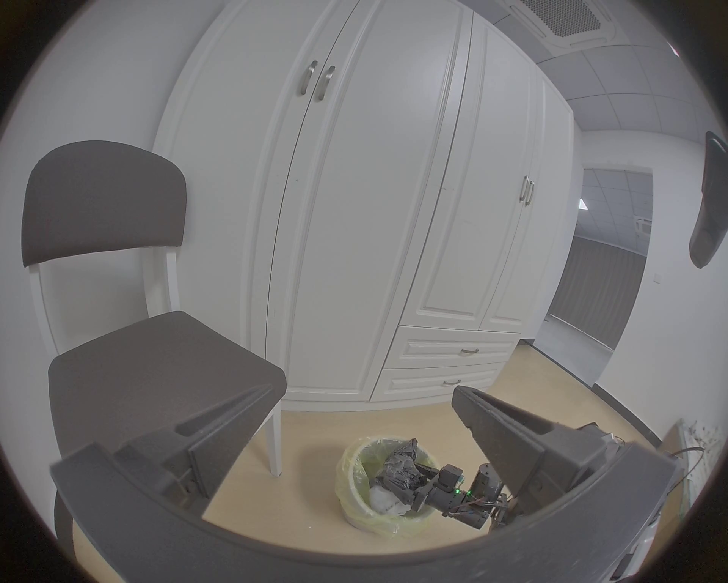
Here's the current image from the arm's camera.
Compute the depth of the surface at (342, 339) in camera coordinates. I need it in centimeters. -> 59.8 cm
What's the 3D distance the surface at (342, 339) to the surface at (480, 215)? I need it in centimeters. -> 60.1 cm
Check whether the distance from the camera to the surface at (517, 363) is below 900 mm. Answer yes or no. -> no
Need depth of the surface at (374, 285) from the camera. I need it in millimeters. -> 558 mm
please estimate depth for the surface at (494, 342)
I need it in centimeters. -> 82.2 cm
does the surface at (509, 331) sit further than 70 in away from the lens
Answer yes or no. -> no
